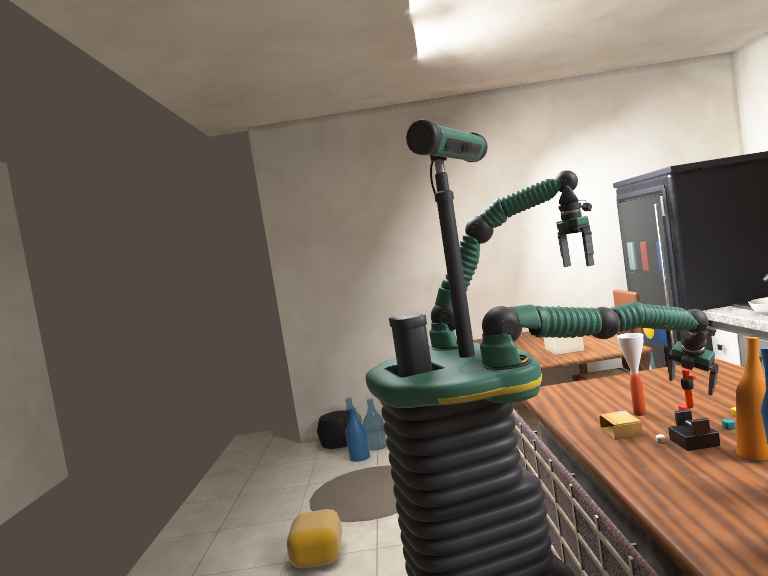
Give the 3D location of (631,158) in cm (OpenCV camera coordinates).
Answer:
(233.4, -122.1, 524.0)

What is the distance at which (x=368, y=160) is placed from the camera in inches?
205.44

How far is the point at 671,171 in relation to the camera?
4.010 metres

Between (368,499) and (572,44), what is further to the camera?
(572,44)

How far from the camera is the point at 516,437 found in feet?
5.315

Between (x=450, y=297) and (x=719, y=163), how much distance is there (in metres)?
3.215

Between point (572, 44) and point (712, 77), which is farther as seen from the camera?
point (712, 77)

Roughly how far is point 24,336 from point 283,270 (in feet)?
8.116

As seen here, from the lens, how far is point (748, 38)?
4839mm

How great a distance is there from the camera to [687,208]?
4.047 meters

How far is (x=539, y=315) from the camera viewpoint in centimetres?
151.3

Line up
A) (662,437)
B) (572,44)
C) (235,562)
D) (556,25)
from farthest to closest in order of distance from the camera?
(572,44)
(556,25)
(235,562)
(662,437)

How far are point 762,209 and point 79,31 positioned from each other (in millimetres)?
4537

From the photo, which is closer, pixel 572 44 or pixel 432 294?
pixel 572 44

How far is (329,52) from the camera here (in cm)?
363.6

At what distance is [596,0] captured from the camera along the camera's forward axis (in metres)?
3.467

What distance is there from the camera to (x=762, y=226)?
406.1cm

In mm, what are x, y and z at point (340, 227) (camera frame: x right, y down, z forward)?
(-411, -572, 5255)

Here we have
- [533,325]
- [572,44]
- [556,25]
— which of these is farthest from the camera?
[572,44]

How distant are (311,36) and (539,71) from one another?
2.375m

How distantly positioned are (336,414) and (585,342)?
89.84 inches

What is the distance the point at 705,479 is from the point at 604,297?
155.69 inches

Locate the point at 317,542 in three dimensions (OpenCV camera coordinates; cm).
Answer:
(-37.2, 142.2, 310.5)
